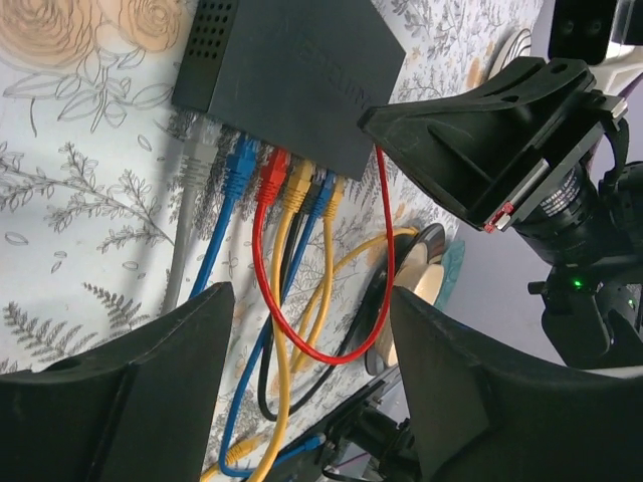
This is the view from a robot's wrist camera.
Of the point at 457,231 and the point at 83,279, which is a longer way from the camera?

The point at 457,231

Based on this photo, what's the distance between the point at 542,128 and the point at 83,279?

About 24 cm

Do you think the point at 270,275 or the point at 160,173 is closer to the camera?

The point at 160,173

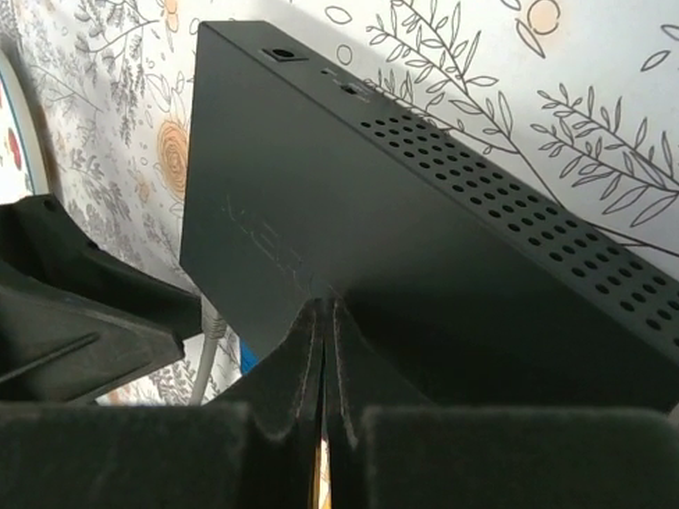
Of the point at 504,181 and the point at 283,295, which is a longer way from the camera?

The point at 283,295

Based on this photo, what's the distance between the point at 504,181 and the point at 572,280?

About 3 cm

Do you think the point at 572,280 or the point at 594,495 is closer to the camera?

The point at 594,495

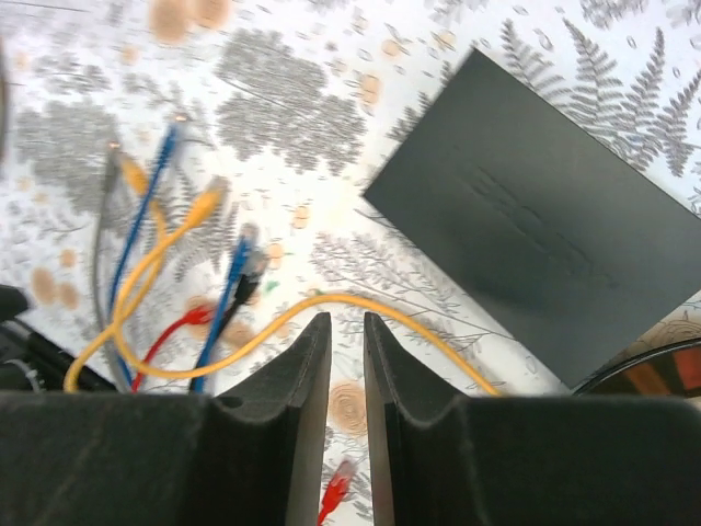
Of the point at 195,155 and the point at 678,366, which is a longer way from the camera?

The point at 195,155

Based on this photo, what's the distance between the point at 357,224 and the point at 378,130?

About 6 cm

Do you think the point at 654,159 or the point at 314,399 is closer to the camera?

The point at 314,399

